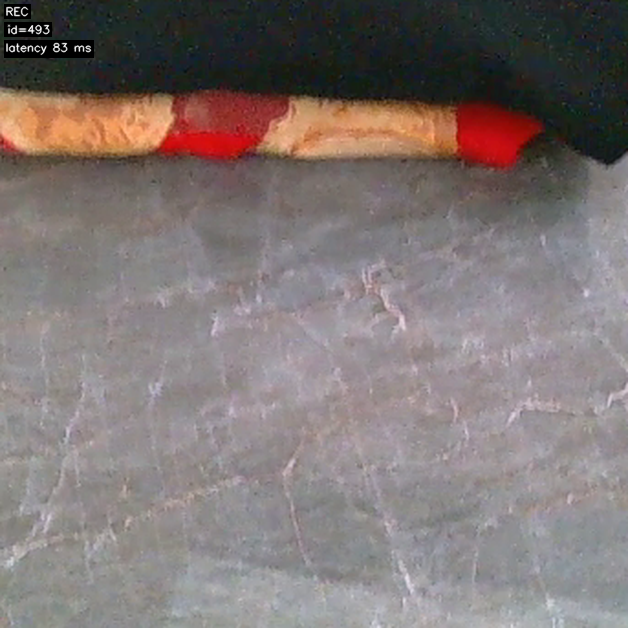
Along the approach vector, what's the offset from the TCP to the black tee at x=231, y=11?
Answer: The axial distance from the jaws to the black tee at x=231, y=11 is 116 mm.
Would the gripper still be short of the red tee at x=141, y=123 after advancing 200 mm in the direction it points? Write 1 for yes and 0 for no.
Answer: 0
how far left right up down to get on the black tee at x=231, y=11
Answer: To aim the arm at the black tee at x=231, y=11, jog it 27 mm left and 58 mm up.
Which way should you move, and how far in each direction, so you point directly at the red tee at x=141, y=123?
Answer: The alignment correction needed for the red tee at x=141, y=123 in the gripper's own frame is 57 mm left and 27 mm up.
